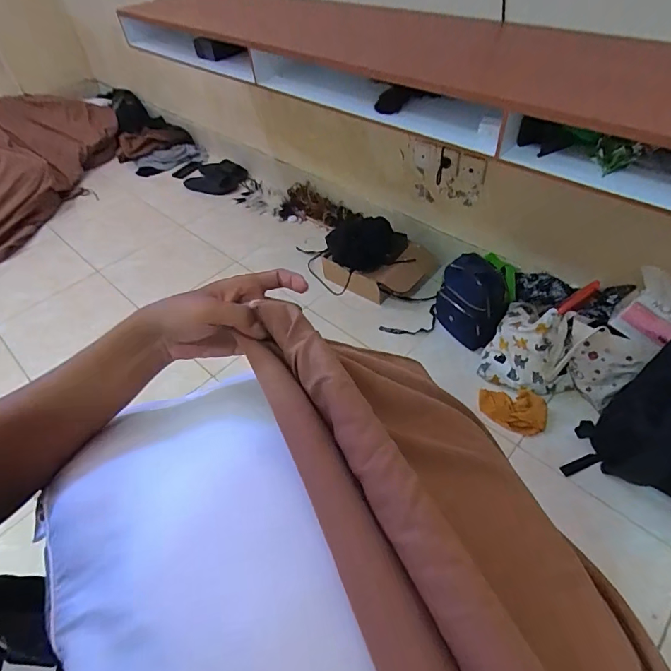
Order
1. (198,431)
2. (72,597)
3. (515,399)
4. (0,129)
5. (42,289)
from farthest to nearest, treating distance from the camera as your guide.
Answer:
(0,129) > (42,289) > (515,399) > (198,431) > (72,597)

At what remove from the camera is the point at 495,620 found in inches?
7.99

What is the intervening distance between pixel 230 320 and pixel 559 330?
96.6 centimetres

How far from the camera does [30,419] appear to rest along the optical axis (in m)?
0.361

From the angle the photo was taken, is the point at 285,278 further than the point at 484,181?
No

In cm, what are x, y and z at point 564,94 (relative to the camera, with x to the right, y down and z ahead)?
(50.0, -52.7, 91.6)

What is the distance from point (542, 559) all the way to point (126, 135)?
2.436 m

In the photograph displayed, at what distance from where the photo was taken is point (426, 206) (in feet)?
4.795

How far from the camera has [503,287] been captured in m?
1.125

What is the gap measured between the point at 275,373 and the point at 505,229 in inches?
48.09

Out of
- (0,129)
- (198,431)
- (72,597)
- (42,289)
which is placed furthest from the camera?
(0,129)

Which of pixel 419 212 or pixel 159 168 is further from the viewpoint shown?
pixel 159 168

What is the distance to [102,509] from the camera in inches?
11.95

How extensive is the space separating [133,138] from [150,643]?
2354 mm

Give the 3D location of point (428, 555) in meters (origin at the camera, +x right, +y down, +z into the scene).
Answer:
(0.051, 0.120, 0.229)

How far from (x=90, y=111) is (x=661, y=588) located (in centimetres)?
290.1

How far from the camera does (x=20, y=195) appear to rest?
5.883ft

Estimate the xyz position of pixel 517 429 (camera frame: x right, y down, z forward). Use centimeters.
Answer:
(47.3, 24.4, 109.2)

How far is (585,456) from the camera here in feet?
3.361

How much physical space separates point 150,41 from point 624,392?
1.643m

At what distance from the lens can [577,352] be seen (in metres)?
1.033

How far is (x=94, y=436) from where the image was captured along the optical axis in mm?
380

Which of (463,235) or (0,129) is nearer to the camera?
(463,235)
